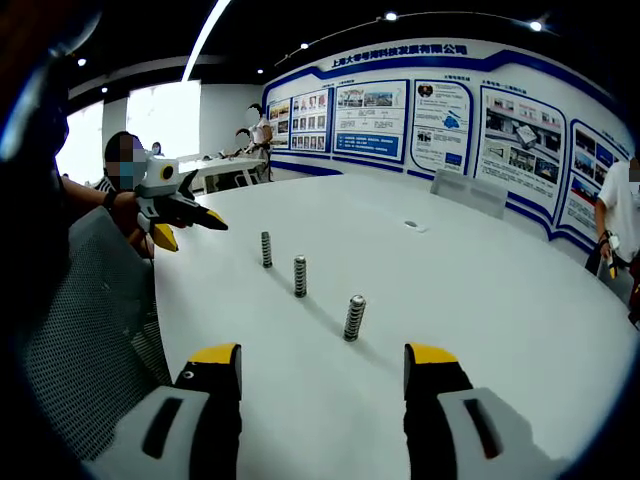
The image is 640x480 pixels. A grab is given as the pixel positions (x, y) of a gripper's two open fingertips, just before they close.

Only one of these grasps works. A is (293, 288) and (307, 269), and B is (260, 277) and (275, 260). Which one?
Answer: A

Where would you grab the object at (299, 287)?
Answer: [[290, 274], [310, 281]]

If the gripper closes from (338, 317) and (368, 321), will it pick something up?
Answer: Yes

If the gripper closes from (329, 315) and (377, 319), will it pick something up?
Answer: Yes

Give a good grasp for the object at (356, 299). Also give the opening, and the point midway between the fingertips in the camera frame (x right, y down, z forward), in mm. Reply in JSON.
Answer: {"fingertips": [[332, 324], [373, 316]], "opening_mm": 45, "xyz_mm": [30, 76, 207]}

